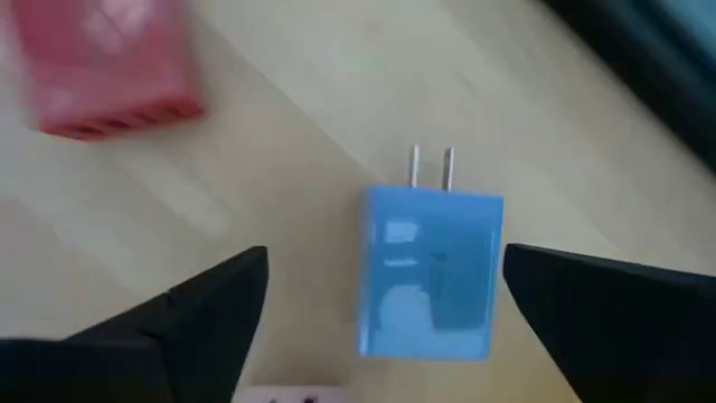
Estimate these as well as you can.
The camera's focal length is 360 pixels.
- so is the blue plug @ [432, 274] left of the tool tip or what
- Nope.
